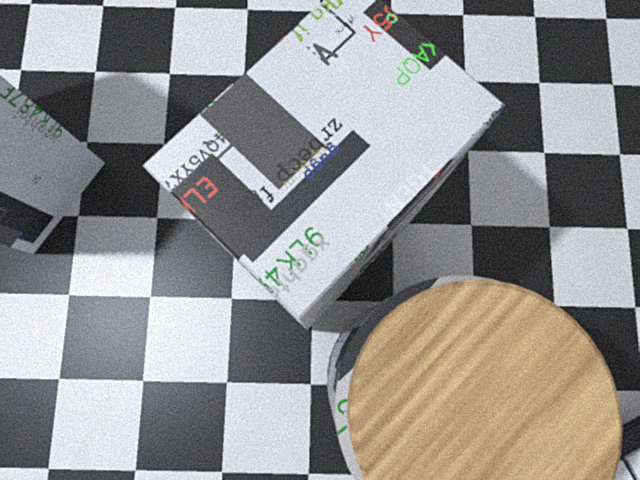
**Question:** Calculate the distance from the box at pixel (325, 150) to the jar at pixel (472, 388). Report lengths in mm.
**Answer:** It comes to 83 mm.

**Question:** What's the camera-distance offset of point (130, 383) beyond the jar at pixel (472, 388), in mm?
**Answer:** The gap is 140 mm.

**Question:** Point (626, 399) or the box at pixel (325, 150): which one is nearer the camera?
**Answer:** the box at pixel (325, 150)

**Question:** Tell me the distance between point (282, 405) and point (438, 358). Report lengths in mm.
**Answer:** About 160 mm apart.

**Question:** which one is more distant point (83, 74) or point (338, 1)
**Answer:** Looks like point (83, 74).

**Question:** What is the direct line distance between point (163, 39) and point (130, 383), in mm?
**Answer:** About 219 mm.

